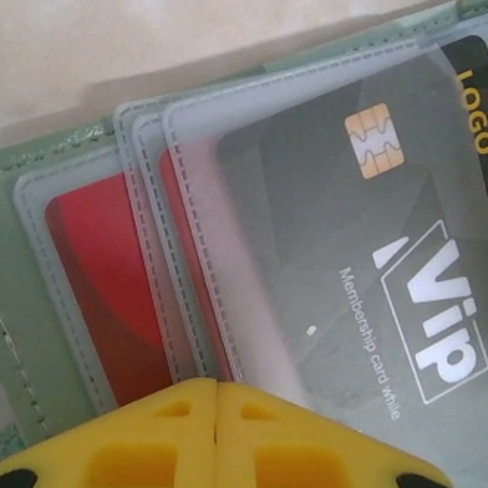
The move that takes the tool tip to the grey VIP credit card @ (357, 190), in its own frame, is 2.4 centimeters to the right, 3.0 centimeters up and 2.0 centimeters forward.
